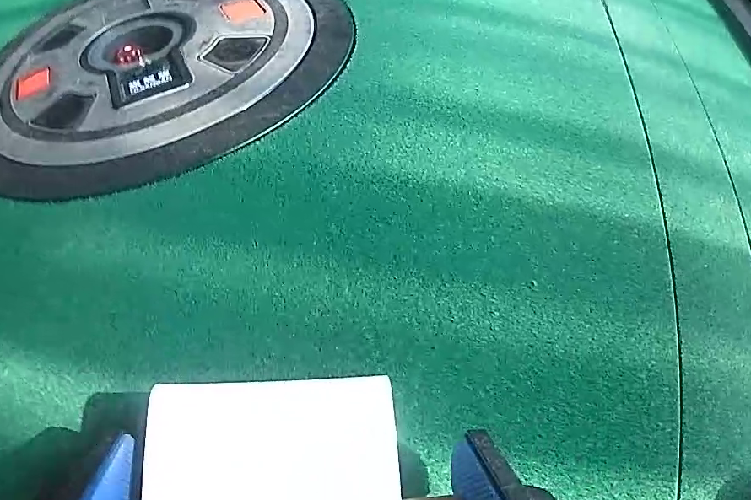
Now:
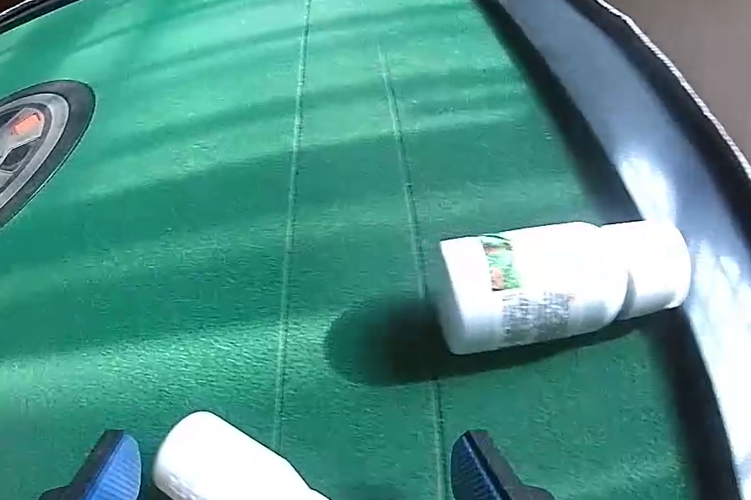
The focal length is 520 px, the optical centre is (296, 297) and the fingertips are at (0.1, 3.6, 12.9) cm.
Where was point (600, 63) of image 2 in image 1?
out of view
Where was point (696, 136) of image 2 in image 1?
out of view
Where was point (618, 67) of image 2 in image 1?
out of view
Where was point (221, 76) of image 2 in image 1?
[535, 63]
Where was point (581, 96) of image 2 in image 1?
out of view
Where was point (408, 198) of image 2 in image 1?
out of view
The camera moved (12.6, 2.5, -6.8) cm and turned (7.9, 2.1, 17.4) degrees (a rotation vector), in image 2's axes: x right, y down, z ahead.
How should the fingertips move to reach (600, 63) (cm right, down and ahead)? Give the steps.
In image 1: out of view, so can't triangulate
Depth: about 22.7 cm
Right of the camera: about 16.6 cm
Down from the camera: about -12.8 cm
From the fingertips = (right, down, depth) - fingertips = (16.6, -12.8, 22.7) - (0.1, 3.6, 12.9) = (16.5, -16.4, 9.8) cm
Would closing now pinch that exact spot? no
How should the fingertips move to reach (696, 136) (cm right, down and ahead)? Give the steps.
In image 1: out of view, so can't triangulate
Depth: about 18.2 cm
Right of the camera: about 18.8 cm
Down from the camera: about -7.6 cm
From the fingertips = (right, down, depth) - fingertips = (18.8, -7.6, 18.2) - (0.1, 3.6, 12.9) = (18.7, -11.2, 5.3) cm
Would closing now pinch that exact spot? no
